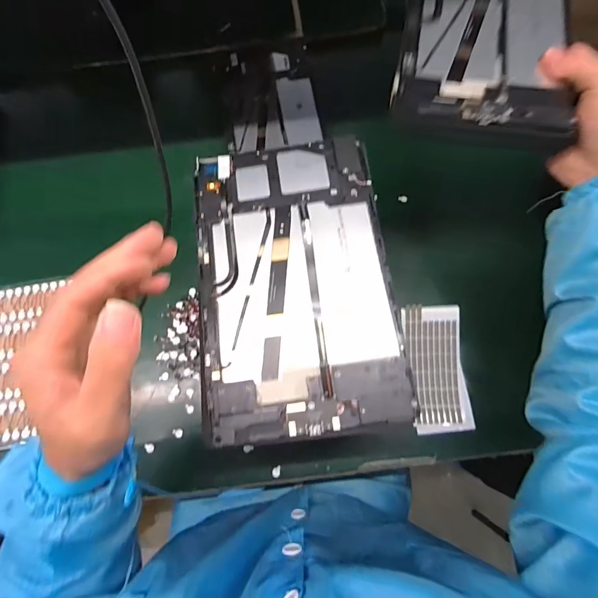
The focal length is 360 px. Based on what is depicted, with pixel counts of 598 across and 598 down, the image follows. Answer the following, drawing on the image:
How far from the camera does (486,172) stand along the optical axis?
52.4 centimetres

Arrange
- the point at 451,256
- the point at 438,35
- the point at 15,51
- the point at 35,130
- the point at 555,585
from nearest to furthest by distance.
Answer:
the point at 555,585 < the point at 438,35 < the point at 451,256 < the point at 15,51 < the point at 35,130

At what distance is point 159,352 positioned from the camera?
480 mm

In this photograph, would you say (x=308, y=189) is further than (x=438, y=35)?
No

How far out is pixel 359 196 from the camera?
0.301m

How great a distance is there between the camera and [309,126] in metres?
0.554

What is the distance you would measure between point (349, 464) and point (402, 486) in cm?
25.8

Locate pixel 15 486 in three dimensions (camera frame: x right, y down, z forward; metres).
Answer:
(-0.180, 0.119, 0.229)

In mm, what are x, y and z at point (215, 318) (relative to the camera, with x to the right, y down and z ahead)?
(-65, 15, 279)

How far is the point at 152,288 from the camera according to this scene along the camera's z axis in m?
0.240

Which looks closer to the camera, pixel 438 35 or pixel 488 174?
pixel 438 35

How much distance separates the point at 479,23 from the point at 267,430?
0.417m

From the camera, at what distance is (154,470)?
1.448 feet

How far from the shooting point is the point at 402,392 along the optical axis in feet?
0.832

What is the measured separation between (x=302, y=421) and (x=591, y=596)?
7.90 inches

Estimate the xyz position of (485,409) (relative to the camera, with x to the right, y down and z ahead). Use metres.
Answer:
(0.282, 0.167, 0.545)

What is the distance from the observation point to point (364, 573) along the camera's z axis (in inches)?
10.43

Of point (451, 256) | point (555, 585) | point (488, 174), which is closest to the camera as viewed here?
point (555, 585)

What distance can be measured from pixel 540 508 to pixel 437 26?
1.412 ft

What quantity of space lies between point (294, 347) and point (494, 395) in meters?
0.408

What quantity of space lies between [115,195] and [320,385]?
1.667 ft

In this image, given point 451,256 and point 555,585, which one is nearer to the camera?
point 555,585

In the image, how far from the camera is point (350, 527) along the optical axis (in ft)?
1.474
